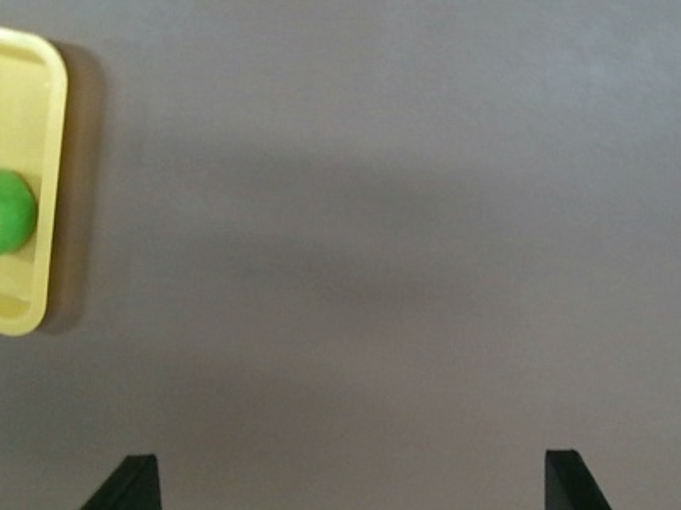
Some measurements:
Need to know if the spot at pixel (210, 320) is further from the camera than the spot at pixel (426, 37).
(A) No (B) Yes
B
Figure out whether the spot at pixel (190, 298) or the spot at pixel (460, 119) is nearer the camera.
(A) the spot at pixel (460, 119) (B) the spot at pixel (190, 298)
A
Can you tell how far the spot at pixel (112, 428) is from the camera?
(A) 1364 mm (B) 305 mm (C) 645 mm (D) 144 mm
C
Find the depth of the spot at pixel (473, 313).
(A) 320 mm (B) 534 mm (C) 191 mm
B
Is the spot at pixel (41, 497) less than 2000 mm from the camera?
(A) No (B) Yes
B
